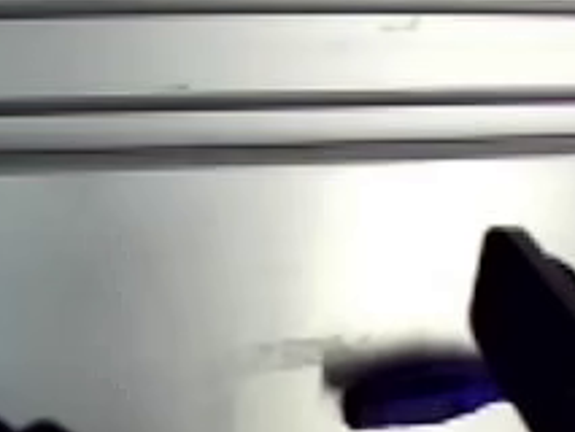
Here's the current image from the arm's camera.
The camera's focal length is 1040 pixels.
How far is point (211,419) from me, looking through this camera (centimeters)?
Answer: 59.7 cm
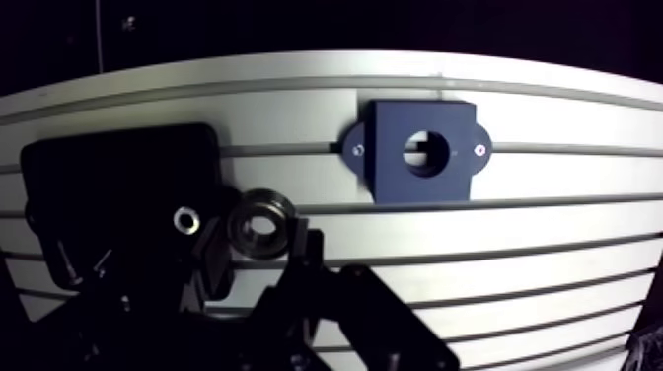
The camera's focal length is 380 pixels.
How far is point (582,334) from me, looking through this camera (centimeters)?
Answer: 36.5 cm
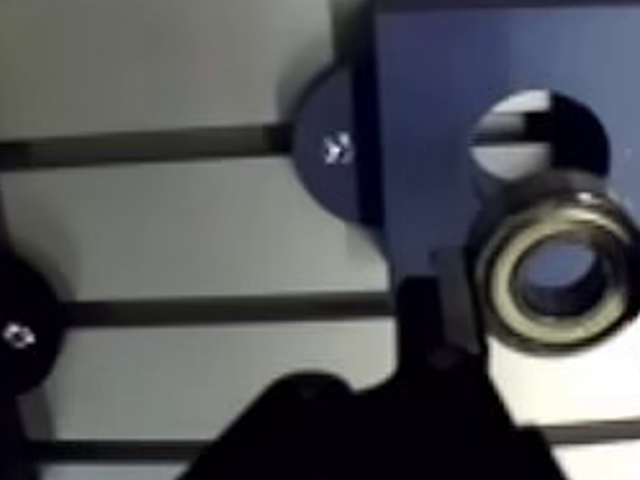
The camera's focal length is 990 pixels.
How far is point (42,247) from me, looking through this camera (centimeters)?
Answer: 27.4 cm
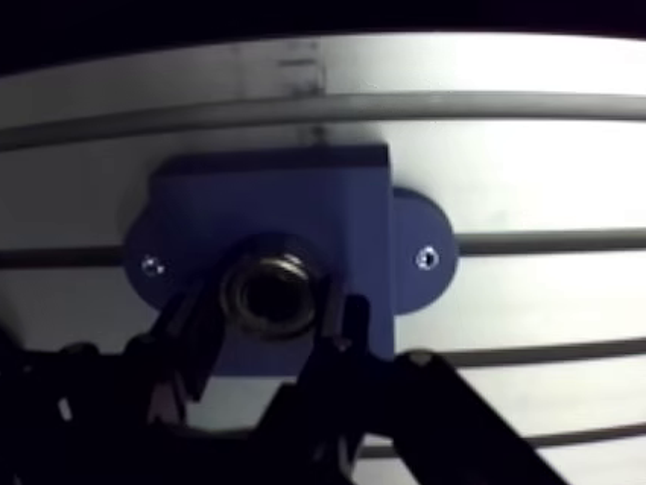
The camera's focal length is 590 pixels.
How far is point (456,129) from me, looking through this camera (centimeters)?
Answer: 18.5 cm
